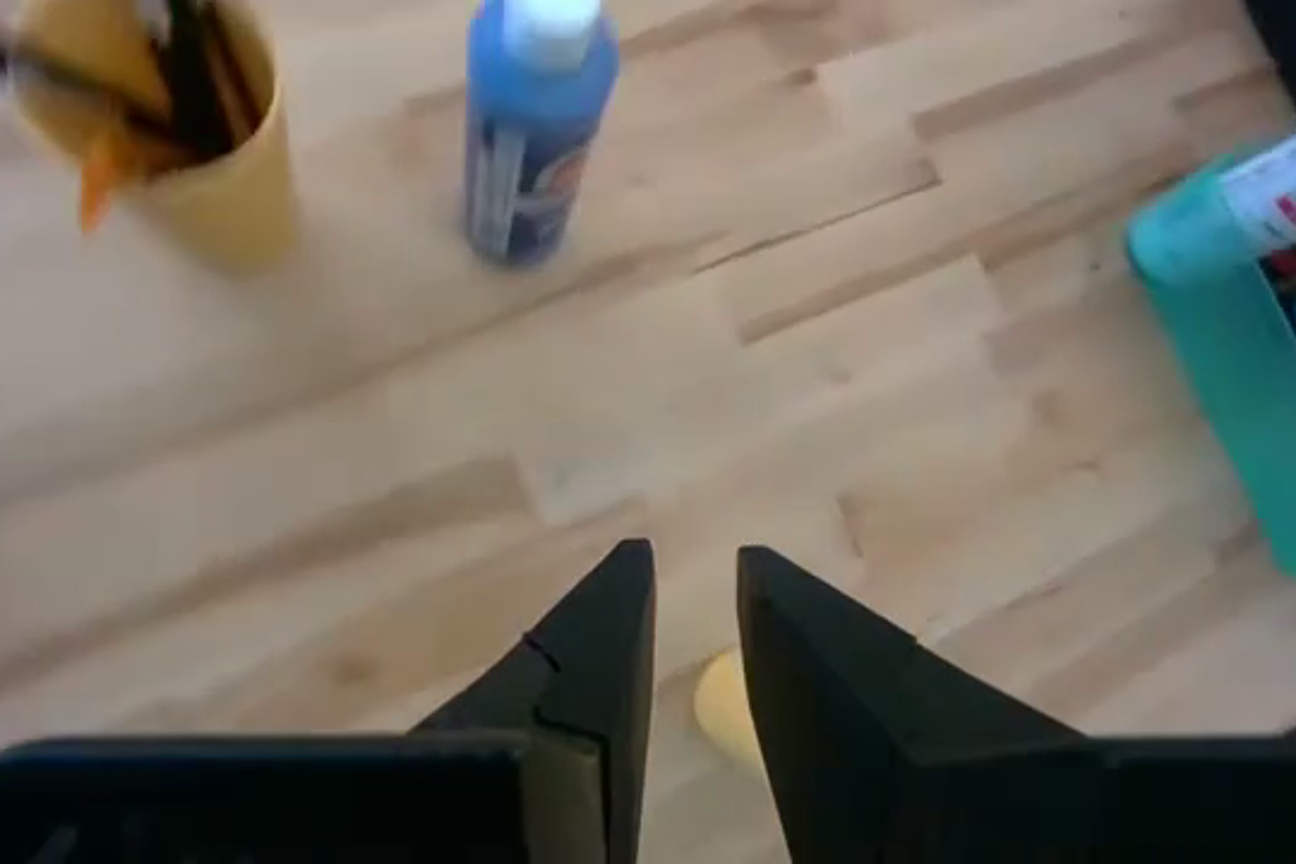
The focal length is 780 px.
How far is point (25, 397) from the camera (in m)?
0.324
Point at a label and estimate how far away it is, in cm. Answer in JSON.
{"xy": [526, 166], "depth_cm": 27.4}
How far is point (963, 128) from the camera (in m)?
0.446
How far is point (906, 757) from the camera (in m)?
0.057
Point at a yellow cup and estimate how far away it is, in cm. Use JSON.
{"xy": [222, 202], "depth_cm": 27.2}
